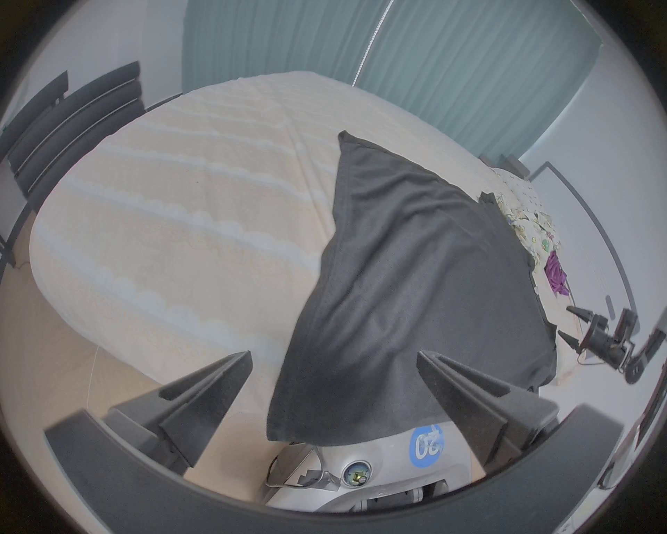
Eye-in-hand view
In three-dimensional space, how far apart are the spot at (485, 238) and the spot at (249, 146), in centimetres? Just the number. 42.8
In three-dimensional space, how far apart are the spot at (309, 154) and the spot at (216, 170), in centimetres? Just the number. 12.1
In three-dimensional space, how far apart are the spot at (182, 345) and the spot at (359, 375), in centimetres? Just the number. 12.1
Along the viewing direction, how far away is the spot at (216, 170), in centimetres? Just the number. 16.1
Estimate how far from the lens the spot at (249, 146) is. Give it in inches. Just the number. 7.7
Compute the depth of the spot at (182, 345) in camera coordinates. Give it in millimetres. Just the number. 91
